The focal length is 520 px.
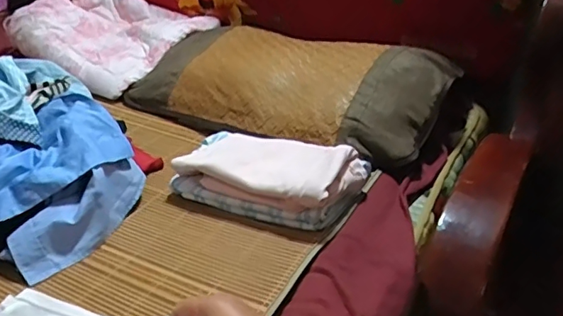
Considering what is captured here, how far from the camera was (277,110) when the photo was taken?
3.067ft

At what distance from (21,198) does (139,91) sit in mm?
465

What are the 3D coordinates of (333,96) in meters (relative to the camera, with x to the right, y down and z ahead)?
(0.092, -0.108, 0.916)

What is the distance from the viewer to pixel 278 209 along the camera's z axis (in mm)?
733

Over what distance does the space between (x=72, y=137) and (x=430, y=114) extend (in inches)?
22.86

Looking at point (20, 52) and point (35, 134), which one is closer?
point (35, 134)

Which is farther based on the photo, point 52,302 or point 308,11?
point 308,11

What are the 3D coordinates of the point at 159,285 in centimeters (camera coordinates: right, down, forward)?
(-15.2, 15.9, 65.0)

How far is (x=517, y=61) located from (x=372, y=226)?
50.7cm

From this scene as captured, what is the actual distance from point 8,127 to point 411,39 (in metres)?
0.800

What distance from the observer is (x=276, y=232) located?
2.367ft

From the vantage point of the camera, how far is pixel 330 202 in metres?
0.721

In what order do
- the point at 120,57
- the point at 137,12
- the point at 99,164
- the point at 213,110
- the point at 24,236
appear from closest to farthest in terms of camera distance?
the point at 24,236
the point at 99,164
the point at 213,110
the point at 120,57
the point at 137,12

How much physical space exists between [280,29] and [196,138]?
1.441 feet

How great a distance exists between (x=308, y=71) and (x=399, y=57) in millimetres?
173

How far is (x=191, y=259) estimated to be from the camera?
0.691 m

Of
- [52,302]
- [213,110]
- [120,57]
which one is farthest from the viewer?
[120,57]

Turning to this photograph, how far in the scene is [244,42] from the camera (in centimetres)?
116.0

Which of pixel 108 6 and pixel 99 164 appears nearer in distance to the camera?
pixel 99 164

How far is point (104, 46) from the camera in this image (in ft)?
4.103

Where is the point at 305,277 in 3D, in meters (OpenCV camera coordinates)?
(0.030, 0.148, 0.644)

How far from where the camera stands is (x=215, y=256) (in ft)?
2.273

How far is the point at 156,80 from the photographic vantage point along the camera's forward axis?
110.8 cm
